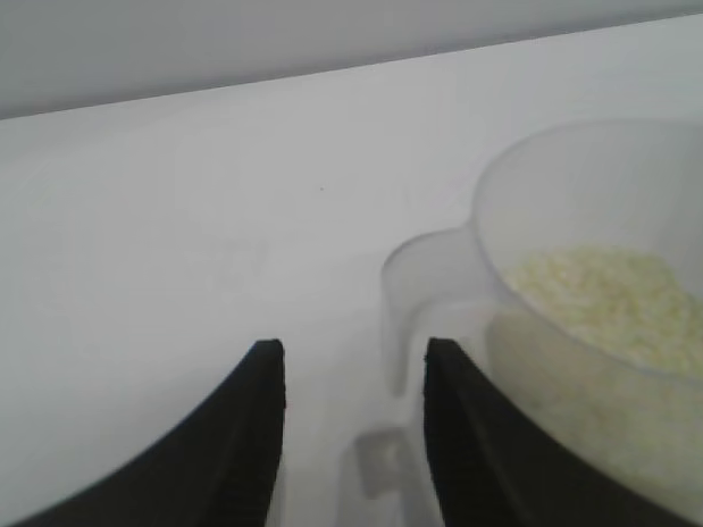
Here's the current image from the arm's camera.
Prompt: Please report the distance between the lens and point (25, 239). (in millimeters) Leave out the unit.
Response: 236

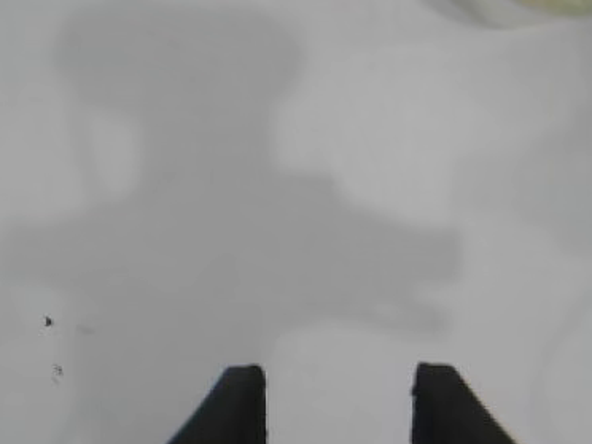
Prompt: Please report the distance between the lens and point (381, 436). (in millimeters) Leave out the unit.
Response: 326

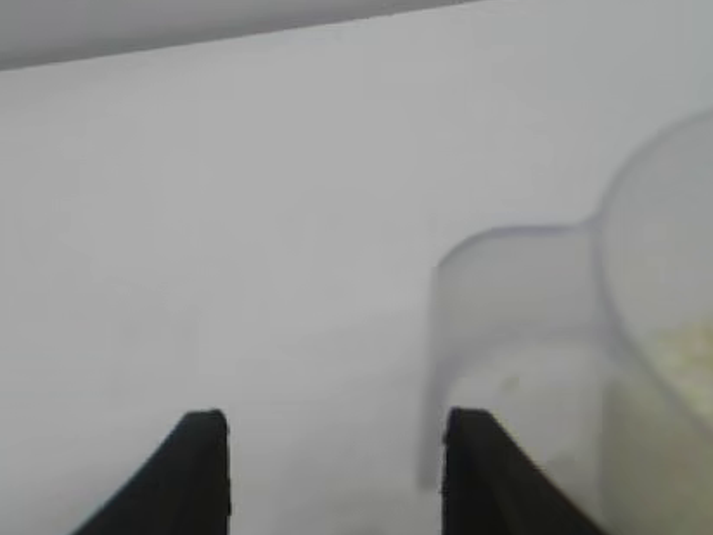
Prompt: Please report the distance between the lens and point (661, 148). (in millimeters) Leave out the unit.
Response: 255

